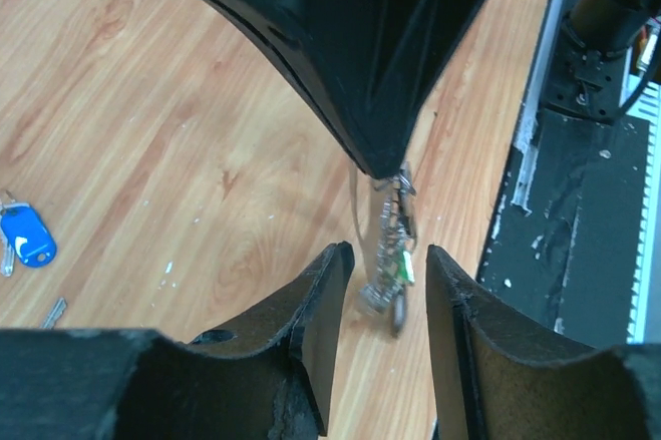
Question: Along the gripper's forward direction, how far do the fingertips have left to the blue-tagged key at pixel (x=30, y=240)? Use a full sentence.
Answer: For the fingertips to be even with the blue-tagged key at pixel (x=30, y=240), the arm must advance 85 millimeters.

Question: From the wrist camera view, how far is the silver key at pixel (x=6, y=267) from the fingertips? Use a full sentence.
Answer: From the fingertips, the distance to the silver key at pixel (x=6, y=267) comes to 297 millimeters.

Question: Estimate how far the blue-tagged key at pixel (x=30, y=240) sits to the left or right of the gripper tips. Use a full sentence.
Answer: To be in line with the blue-tagged key at pixel (x=30, y=240), the fingertips should slide 246 millimeters to the left.

